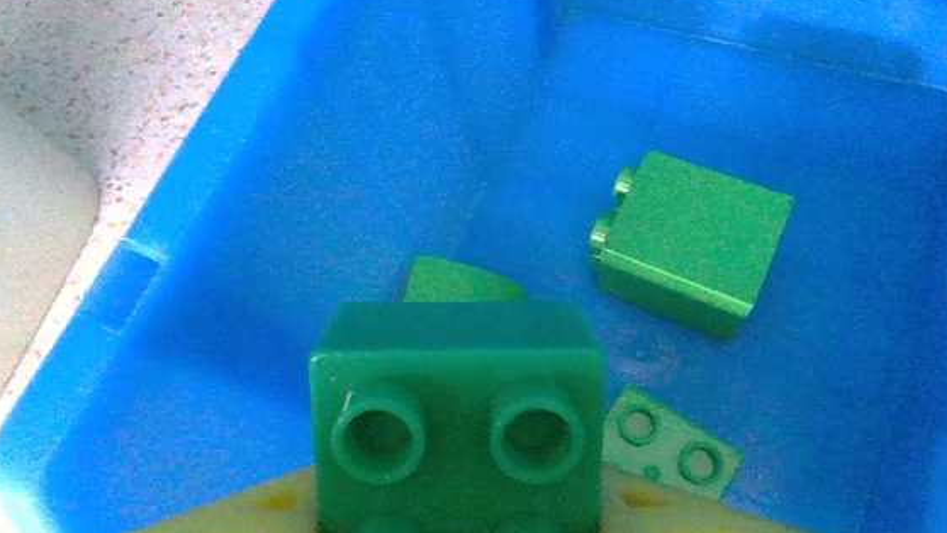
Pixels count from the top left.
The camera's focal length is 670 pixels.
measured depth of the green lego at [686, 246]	16.5 cm
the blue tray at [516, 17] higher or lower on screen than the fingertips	higher
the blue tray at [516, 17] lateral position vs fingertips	1.7 cm right
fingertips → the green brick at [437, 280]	8.6 cm
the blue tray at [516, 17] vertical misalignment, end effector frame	4.9 cm up
